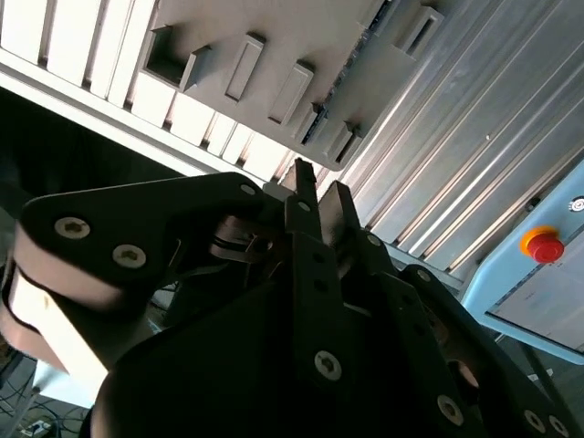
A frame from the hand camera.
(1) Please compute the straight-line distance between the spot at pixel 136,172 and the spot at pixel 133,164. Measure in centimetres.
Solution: About 2.9cm.
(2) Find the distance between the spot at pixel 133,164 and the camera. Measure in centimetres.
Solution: It's roughly 128.8cm from the lens.
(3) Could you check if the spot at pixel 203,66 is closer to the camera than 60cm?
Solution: yep
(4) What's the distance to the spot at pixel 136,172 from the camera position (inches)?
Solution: About 51.3in.
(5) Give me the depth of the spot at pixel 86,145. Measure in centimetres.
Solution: It's roughly 125.4cm from the lens.
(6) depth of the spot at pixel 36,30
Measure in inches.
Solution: About 12.2in.
